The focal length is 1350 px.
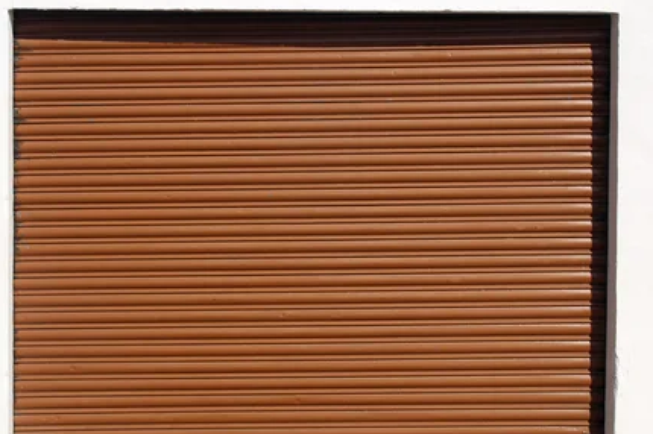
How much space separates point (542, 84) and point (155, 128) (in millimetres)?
2317

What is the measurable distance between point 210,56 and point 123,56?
20.2 inches

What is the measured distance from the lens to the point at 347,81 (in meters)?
8.04

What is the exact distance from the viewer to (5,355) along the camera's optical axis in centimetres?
788

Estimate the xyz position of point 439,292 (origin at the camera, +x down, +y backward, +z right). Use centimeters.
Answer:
(45, -804, 67)

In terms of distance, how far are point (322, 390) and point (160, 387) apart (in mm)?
972

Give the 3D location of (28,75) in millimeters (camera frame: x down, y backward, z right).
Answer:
(-844, -7996, -1773)

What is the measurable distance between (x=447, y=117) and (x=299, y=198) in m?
1.00

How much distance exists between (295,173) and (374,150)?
49cm

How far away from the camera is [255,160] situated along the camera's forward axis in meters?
8.02

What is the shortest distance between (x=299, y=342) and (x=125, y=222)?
1.26 metres

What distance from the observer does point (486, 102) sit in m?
8.06

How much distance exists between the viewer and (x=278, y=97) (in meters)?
8.04

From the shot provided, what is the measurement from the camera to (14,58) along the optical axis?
7.98 metres

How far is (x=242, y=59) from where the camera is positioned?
8032 millimetres

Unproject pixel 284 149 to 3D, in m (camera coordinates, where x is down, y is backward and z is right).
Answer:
(-0.40, -8.04, -0.25)

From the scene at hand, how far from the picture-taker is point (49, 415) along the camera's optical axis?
26.3ft

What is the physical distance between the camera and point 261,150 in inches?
316
